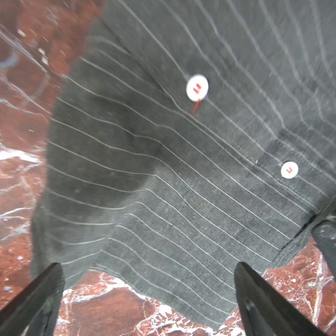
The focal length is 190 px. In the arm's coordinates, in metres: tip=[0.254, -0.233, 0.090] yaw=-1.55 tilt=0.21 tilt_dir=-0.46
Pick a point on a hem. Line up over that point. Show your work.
Hem: at (172, 276)
Going straight down, the gripper lands at: (139, 208)
Gap right in the image ≈ 0.029 m
Gap up in the image ≈ -0.066 m
Image right, in the arm's axes = (cos(yaw), sin(yaw)) = (cos(-1.55), sin(-1.55)) = (0.021, -1.000)
Image up, in the arm's axes = (-sin(yaw), cos(yaw)) = (1.000, 0.021)
Move = gap right · image right + gap up · image up = 0.029 · (0.021, -1.000) + (-0.066) · (1.000, 0.021) = (-0.065, -0.030) m
Target = tip + move = (0.254, -0.233) + (-0.065, -0.030) = (0.189, -0.263) m
Distance to move = √((-0.065)² + (-0.030)²) = 0.072 m
Lined up to begin with (within 0.02 m)? 0.072 ≥ 0.02, so no
